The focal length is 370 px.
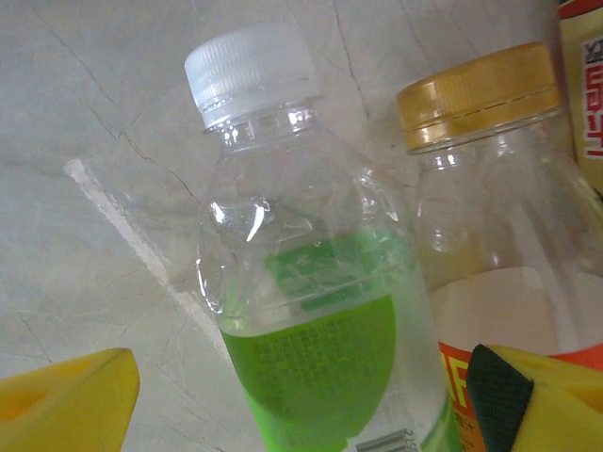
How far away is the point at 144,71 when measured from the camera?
0.120 meters

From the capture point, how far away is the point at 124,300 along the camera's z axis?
0.138 m

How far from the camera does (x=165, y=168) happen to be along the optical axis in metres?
0.127

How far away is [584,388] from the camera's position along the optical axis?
69 mm

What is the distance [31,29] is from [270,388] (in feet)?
0.423

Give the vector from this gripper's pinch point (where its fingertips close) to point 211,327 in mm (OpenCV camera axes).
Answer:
(-34, 3, 49)

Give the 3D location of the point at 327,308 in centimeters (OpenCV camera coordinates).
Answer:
(0.7, 1.8, 8.2)

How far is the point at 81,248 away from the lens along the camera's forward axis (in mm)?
132

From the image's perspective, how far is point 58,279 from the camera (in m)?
0.134

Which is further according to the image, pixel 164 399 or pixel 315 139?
pixel 164 399

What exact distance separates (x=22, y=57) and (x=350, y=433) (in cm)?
14.7

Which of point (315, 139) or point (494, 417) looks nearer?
point (494, 417)

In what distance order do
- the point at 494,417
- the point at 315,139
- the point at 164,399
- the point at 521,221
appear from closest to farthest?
the point at 494,417, the point at 521,221, the point at 315,139, the point at 164,399

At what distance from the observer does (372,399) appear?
86 millimetres

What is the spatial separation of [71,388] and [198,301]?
0.229 ft

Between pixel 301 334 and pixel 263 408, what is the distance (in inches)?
0.85

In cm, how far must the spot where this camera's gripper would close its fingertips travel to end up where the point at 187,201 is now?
7.1

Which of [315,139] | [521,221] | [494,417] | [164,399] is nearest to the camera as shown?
[494,417]

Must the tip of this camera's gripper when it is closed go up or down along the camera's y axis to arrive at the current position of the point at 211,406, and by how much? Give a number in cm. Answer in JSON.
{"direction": "down", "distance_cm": 3.8}

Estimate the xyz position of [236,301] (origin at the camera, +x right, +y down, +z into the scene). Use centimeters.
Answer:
(-1.5, 1.8, 9.0)

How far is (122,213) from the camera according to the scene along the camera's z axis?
0.427 ft

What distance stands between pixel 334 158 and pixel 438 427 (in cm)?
8.6

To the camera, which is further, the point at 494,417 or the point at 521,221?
the point at 521,221

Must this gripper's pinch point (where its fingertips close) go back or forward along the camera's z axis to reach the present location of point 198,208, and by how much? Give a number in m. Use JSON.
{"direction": "forward", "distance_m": 0.038}

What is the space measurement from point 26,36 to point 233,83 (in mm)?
80

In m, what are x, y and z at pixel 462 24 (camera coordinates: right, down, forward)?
(0.055, -0.068, 0.122)

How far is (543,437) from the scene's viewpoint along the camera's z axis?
0.067 m
